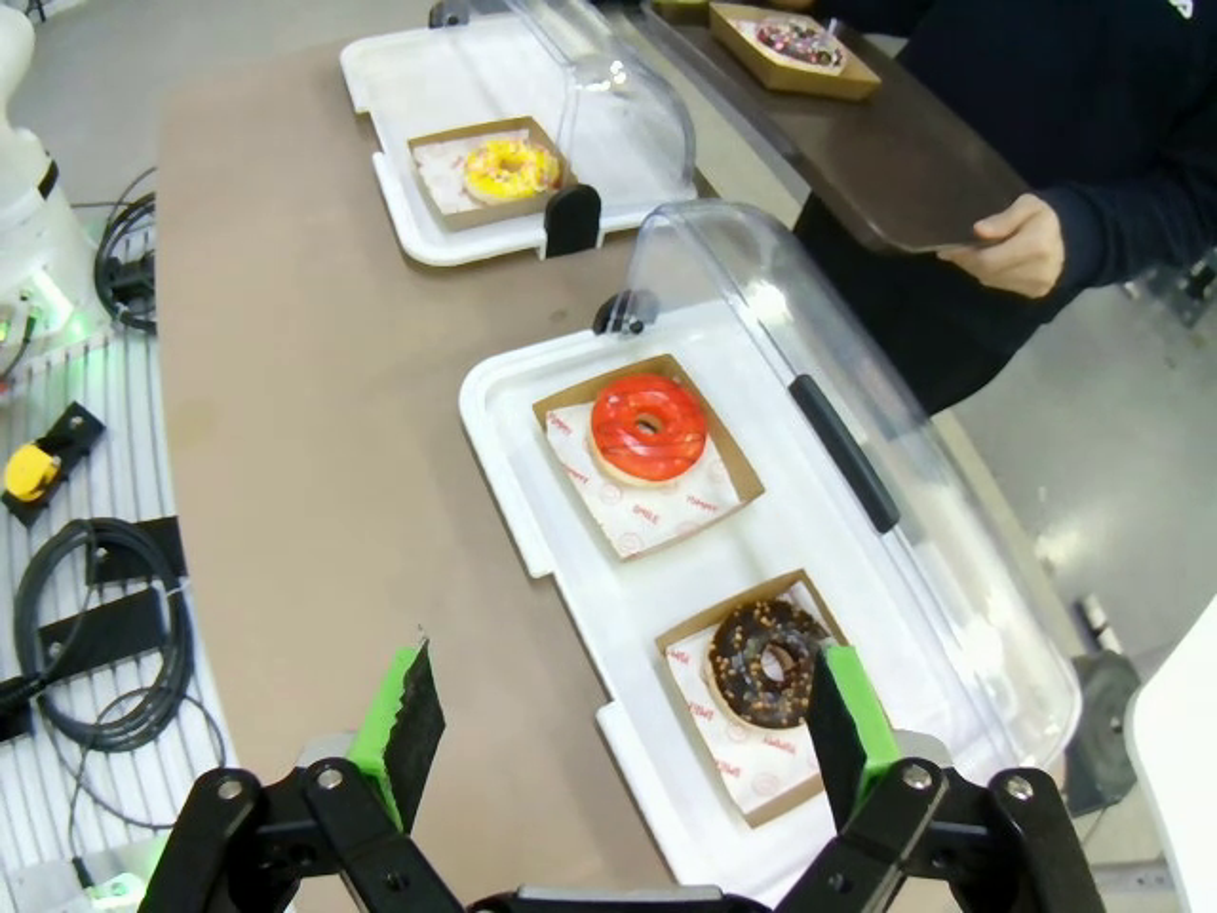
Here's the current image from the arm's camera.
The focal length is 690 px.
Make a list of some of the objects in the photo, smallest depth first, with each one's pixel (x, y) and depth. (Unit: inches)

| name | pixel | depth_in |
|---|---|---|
| white tray with lid | [944, 628] | 12.4 |
| chocolate donut | [788, 632] | 17.9 |
| brown cardboard box | [774, 588] | 18.8 |
| brown cardboard box | [746, 484] | 20.3 |
| red frosted donut | [645, 428] | 20.5 |
| brown cardboard box | [856, 80] | 21.3 |
| yellow emergency stop button | [29, 472] | 21.5 |
| chocolate donut | [801, 42] | 21.8 |
| white tray with lid | [620, 128] | 22.2 |
| brown cardboard box | [510, 210] | 24.3 |
| yellow donut | [504, 170] | 25.1 |

